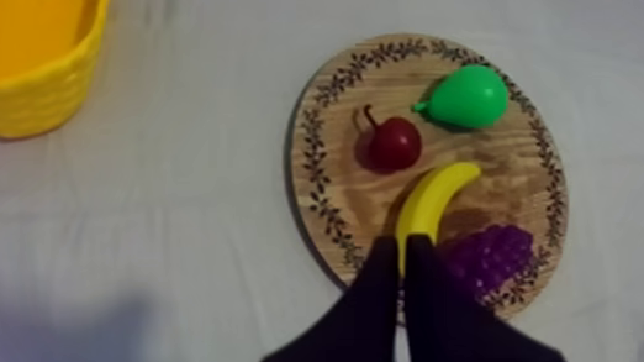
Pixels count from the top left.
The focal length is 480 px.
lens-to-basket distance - 0.357 metres
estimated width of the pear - 0.080 metres
